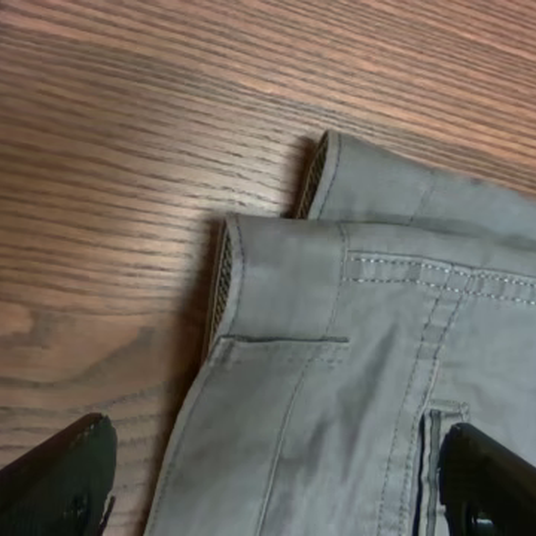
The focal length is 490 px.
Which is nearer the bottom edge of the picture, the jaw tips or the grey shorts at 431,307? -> The jaw tips are closer to the bottom edge than the grey shorts at 431,307.
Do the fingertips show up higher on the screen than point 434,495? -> Yes.
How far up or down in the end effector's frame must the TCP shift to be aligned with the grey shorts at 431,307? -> Shift 0.023m down.
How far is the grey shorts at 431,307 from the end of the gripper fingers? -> About 0.109m from the grey shorts at 431,307.
